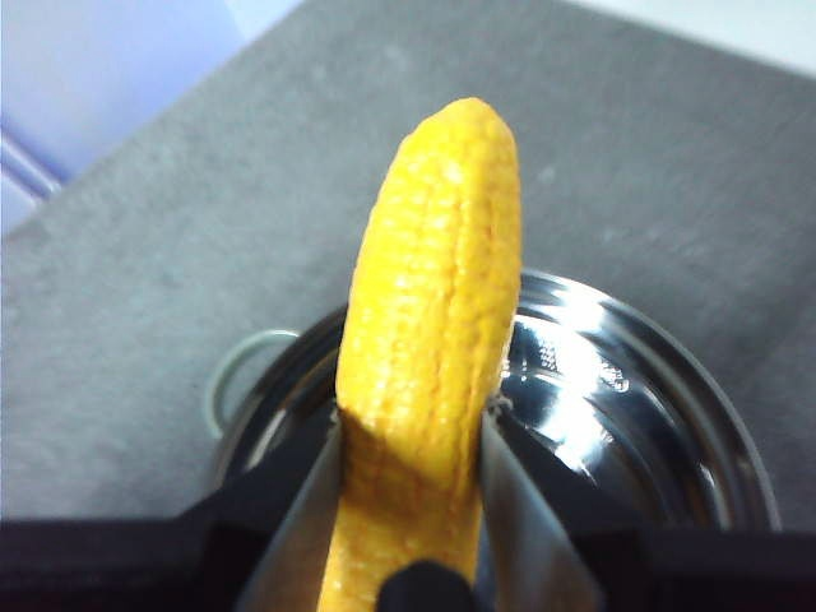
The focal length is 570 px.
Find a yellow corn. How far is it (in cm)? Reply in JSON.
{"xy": [435, 287], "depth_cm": 11.5}
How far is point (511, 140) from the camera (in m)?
0.127
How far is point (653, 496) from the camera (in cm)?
26.3
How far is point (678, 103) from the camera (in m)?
0.491
